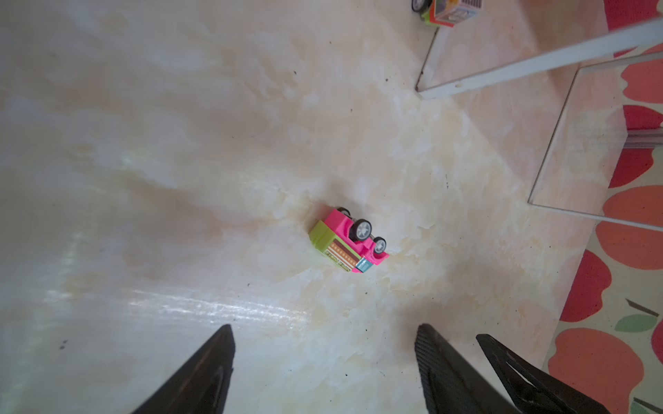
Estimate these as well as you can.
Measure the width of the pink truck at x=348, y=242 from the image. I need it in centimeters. About 3.3 centimeters.
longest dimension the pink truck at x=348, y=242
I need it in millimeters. About 52 millimeters, I think.
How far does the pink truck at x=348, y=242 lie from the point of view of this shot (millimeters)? The depth is 150 millimeters.
